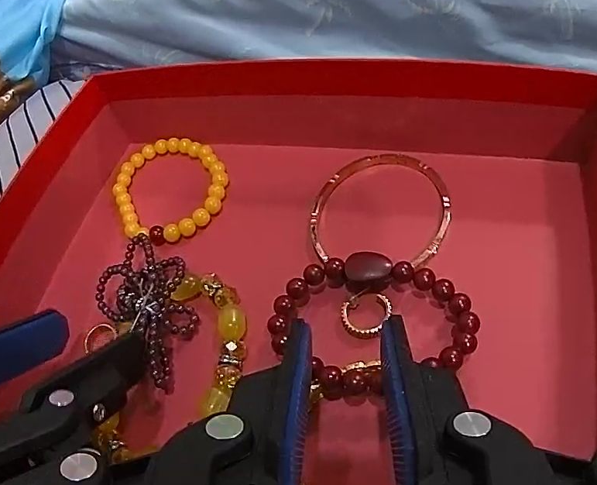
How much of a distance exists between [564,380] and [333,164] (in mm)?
130

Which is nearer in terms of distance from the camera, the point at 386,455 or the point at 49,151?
the point at 386,455

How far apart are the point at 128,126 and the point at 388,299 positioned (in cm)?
16.2

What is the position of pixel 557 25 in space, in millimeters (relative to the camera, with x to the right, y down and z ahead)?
(170, -145, 262)

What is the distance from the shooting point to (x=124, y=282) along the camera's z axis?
0.188m

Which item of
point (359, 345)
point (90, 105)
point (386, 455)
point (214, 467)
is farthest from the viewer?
point (90, 105)

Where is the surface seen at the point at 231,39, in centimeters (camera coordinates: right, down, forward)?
(-5.6, -16.0, 35.5)

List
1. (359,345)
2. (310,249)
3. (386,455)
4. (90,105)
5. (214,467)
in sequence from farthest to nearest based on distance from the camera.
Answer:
1. (90,105)
2. (310,249)
3. (359,345)
4. (386,455)
5. (214,467)

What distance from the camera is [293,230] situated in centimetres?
19.4

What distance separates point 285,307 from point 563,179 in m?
0.126

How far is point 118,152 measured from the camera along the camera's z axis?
0.790 feet

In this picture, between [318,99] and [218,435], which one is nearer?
[218,435]

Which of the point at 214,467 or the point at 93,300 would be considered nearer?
the point at 214,467

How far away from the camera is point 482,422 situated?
7.5 cm

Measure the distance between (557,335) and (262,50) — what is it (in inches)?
11.87

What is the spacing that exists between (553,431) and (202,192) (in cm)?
17.2

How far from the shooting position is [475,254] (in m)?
0.170

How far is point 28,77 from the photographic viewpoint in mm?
387

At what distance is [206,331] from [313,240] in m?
0.054

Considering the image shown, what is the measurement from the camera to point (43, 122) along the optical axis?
313 millimetres

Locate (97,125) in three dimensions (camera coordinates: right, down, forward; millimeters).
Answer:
(-103, -58, 224)

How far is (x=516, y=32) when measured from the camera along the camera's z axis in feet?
0.915

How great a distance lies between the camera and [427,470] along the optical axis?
0.232 ft
